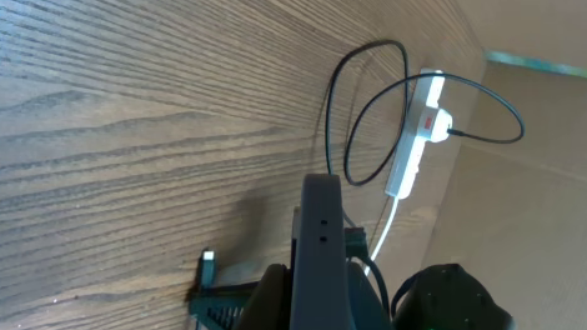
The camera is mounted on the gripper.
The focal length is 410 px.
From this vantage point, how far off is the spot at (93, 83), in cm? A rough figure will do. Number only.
22
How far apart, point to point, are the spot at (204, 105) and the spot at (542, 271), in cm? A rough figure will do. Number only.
91
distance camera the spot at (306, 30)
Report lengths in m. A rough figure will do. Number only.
0.35
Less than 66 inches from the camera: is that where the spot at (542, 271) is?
yes
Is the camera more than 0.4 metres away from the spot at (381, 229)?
yes
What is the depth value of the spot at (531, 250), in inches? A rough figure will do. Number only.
36
